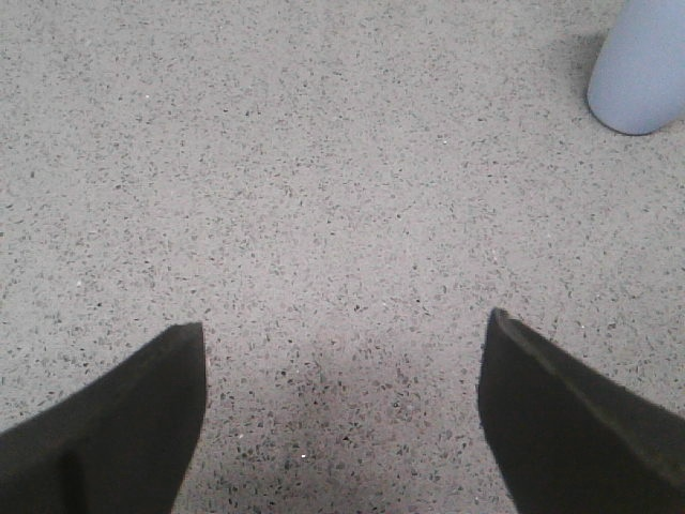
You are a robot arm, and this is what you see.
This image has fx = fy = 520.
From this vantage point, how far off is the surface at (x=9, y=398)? 24.5 centimetres
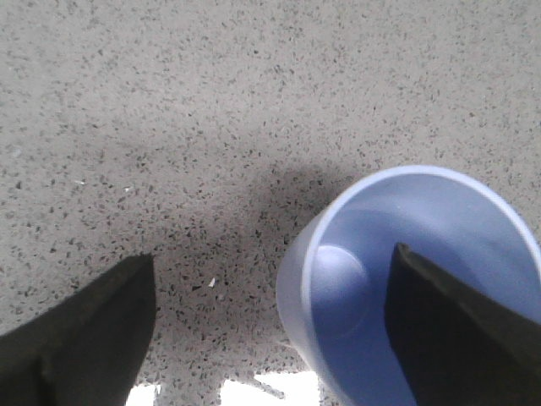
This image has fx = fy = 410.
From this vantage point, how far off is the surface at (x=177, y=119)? 22.9 centimetres
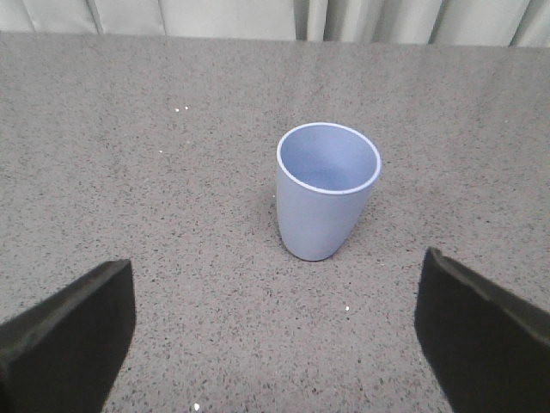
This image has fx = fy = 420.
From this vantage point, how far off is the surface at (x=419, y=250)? 38.8 centimetres
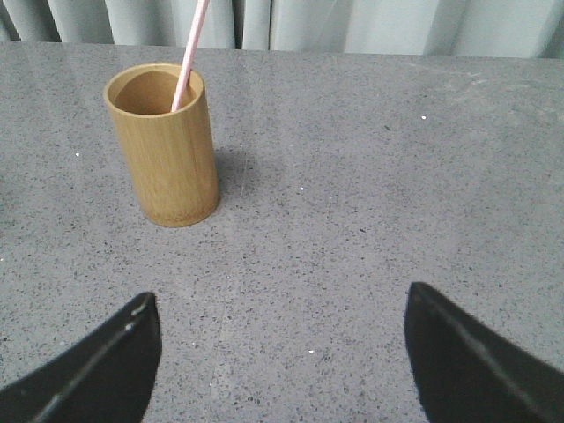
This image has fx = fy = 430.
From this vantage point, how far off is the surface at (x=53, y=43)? 66.9 centimetres
